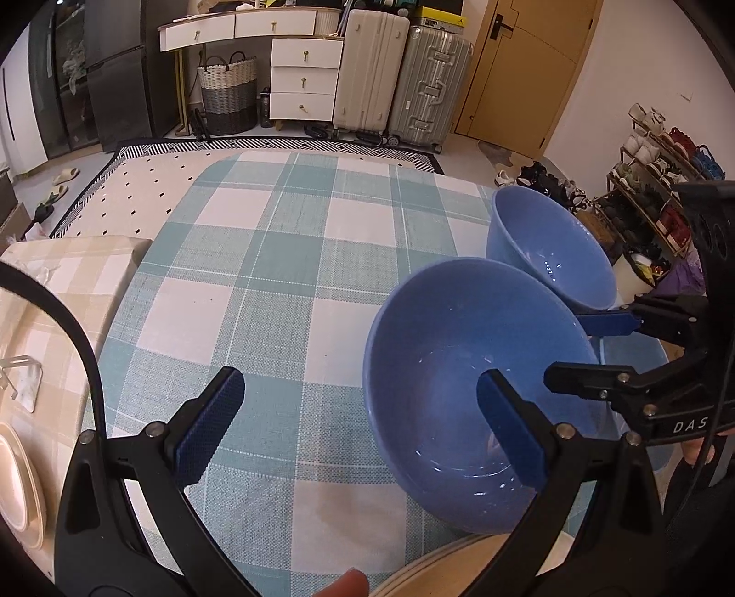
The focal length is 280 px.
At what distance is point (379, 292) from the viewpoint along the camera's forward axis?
29.8 cm

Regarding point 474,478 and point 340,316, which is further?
point 340,316

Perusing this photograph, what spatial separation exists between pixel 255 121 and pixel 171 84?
32.34 inches

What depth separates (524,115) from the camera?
2.038 meters

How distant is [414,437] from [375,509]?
68mm

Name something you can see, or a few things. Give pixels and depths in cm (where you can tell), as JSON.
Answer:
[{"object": "cream plate", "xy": [459, 565]}, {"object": "checked tablecloth", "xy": [275, 284], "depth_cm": 28.2}, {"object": "shoe rack", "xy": [656, 183]}, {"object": "clear stand", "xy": [22, 382]}, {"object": "beige cloth", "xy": [38, 316]}]

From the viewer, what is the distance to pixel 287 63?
4.105 ft

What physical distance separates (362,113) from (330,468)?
1.862 metres

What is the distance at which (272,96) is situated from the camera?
142.5cm

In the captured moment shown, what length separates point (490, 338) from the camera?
23.9 centimetres

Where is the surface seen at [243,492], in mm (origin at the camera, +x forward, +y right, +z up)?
(158, -89, -157)

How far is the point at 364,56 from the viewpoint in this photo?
1240 millimetres

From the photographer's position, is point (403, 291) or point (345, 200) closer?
point (403, 291)

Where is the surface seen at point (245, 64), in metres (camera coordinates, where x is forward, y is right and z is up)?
(1.266, -0.738, 1.430)

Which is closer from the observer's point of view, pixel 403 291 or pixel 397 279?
pixel 403 291

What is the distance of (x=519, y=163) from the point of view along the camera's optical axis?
2.171 metres

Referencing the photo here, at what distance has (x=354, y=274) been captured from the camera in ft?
1.008

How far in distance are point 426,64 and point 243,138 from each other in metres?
1.271
